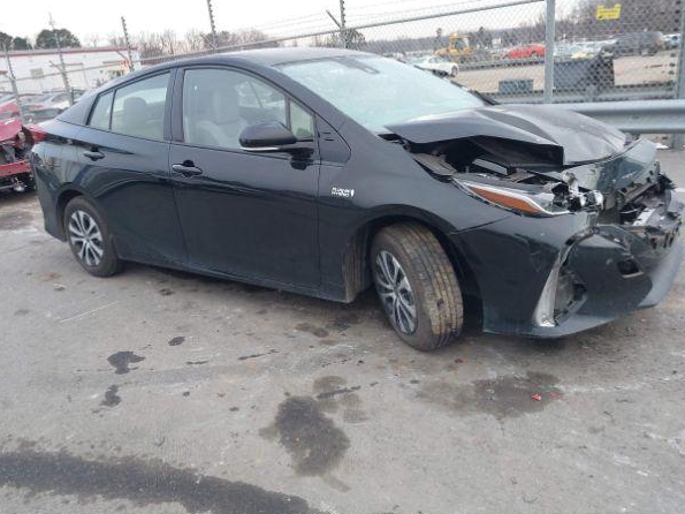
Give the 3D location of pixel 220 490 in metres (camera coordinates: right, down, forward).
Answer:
(-0.50, 0.96, 2.55)

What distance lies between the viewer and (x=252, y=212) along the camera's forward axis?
381cm

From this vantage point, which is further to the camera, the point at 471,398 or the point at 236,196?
the point at 236,196

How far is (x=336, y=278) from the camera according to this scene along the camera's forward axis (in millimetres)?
3595

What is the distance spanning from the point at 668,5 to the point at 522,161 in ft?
20.1

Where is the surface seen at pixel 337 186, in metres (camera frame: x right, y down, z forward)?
(-0.03, -0.39, 3.40)

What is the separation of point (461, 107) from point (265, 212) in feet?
4.90

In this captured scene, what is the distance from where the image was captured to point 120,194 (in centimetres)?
459

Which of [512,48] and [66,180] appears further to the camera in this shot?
[512,48]

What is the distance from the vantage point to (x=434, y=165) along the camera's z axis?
10.4 feet

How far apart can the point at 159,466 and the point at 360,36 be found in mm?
8623

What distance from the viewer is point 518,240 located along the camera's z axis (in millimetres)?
2885

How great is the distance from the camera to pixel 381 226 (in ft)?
11.3

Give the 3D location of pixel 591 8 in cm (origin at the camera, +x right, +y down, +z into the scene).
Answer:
(329, -328, 815)

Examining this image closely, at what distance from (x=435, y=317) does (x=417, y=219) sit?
52cm

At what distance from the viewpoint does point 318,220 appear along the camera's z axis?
139 inches

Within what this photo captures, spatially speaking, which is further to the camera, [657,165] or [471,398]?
[657,165]

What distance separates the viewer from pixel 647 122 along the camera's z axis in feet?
23.7

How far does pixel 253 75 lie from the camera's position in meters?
3.82

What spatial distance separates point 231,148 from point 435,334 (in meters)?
1.73

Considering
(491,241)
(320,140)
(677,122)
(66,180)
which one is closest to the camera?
(491,241)

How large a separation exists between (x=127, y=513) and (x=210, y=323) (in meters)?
1.73

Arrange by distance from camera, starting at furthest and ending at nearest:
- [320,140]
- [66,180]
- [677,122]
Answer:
[677,122] → [66,180] → [320,140]
